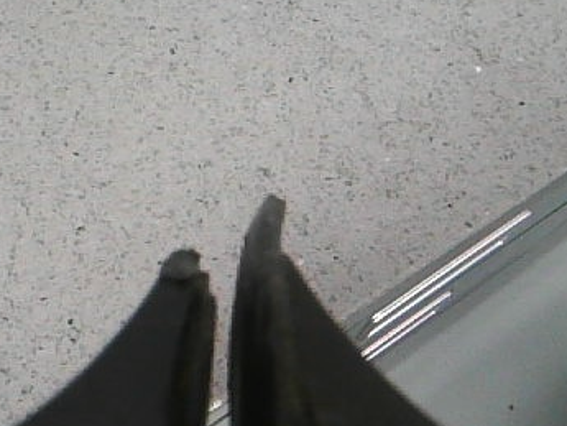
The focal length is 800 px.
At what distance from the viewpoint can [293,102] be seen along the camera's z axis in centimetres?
39.8

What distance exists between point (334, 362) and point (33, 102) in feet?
1.090

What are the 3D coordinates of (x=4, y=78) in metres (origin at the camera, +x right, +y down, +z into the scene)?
(-0.139, -0.067, 0.391)

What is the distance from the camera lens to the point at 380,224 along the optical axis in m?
0.378

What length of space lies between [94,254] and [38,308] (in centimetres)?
3.3

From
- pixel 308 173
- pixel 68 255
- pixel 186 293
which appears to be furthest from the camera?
pixel 308 173

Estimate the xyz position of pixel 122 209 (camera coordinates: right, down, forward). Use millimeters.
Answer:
(-75, -1, 371)

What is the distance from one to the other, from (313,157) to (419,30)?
95mm

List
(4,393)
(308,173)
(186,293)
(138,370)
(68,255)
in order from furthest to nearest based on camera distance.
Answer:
(308,173), (68,255), (4,393), (186,293), (138,370)

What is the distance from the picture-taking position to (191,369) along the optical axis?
3.67 inches

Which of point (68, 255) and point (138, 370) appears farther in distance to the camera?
point (68, 255)

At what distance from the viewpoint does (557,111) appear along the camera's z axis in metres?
0.408

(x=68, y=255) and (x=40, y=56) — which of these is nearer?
(x=68, y=255)

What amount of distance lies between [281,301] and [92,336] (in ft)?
0.867

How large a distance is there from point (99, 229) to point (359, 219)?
0.392 feet

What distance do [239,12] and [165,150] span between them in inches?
3.50

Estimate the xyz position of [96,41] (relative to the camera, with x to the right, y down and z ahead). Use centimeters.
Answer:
(-9.6, -8.7, 40.3)

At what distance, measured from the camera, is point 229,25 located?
413 mm

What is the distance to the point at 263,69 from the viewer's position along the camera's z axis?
40.4 cm

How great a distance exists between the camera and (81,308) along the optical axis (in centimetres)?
35.3

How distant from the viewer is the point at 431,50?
416mm

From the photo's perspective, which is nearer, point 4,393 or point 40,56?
point 4,393

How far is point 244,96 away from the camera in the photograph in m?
0.398
